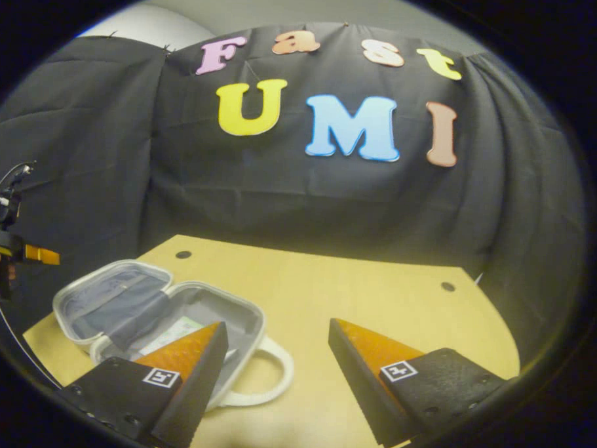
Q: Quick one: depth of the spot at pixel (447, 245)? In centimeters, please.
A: 67.2 centimeters
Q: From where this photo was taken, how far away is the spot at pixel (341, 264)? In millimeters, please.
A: 606 millimeters
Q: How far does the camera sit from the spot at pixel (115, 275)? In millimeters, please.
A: 315 millimeters
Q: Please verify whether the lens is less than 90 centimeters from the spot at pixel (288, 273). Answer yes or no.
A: Yes
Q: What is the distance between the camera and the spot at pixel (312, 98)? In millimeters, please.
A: 673 millimeters
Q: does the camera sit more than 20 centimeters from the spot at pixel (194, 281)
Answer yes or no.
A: Yes
